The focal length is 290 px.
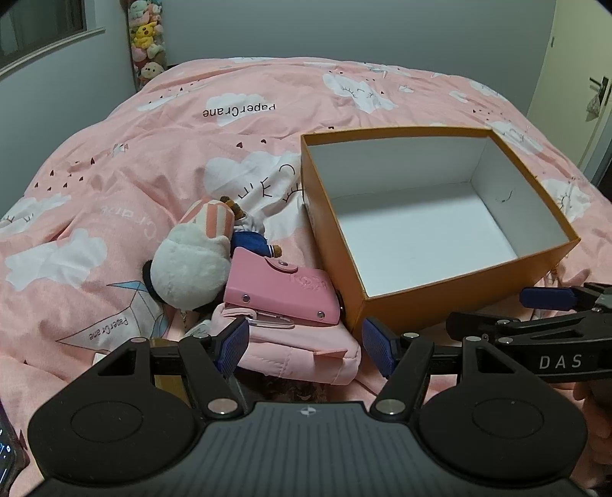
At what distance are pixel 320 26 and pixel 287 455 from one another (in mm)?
2231

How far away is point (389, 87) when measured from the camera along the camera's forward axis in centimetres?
86.4

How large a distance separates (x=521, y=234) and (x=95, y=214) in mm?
575

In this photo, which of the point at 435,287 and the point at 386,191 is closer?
the point at 435,287

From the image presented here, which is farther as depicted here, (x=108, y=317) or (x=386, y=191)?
(x=386, y=191)

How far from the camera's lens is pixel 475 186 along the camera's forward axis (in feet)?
1.379

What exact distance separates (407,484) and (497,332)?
0.134m

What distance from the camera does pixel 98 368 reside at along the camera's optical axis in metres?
0.066

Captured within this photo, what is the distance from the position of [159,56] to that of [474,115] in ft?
6.976

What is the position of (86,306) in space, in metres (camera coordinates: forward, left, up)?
(0.197, 0.199, -0.046)

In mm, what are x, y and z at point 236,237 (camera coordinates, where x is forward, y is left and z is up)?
(315, 80, 21)

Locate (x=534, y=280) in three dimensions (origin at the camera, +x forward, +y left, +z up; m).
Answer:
(0.290, -0.299, -0.032)

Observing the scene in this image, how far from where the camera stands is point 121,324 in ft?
0.729

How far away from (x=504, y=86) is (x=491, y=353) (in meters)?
2.683

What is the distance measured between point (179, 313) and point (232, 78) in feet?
2.192

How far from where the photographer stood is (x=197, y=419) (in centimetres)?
5.4

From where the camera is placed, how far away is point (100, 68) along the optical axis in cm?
117.9

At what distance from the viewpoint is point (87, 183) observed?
0.409 meters

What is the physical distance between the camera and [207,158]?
0.382 metres

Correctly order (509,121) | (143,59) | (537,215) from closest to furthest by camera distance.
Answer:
1. (537,215)
2. (509,121)
3. (143,59)

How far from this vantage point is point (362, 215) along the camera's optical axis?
39.4 centimetres

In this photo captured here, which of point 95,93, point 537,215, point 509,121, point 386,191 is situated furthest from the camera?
point 95,93

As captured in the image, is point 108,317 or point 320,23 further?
point 320,23
